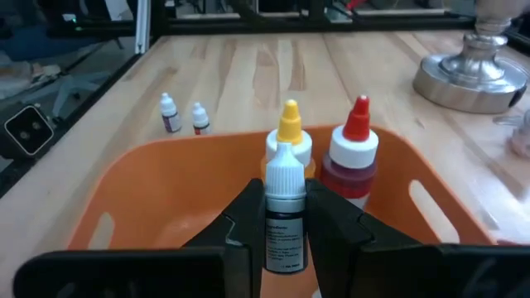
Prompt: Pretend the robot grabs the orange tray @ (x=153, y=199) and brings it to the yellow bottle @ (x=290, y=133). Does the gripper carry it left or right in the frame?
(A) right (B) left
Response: (A)

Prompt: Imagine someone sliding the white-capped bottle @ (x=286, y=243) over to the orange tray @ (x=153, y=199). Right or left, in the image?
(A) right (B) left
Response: (B)

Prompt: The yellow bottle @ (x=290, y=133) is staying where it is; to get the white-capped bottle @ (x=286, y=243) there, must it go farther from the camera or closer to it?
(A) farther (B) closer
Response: (A)

